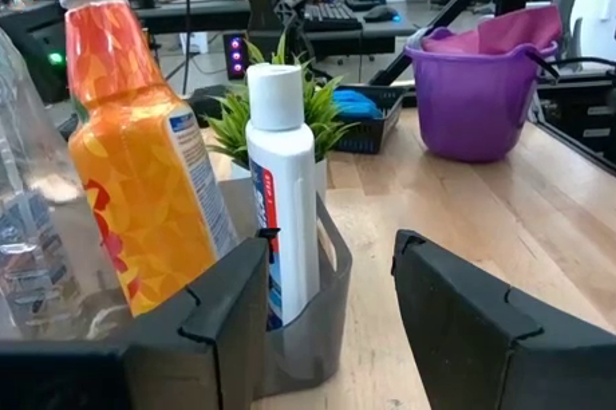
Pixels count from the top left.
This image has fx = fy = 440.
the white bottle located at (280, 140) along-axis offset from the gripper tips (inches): 4.0
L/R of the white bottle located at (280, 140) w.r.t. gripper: left
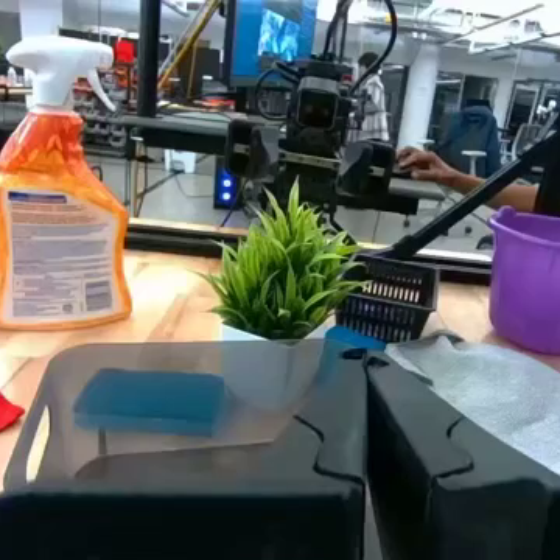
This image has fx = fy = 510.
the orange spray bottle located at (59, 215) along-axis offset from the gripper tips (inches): 13.9
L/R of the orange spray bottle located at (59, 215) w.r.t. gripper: left
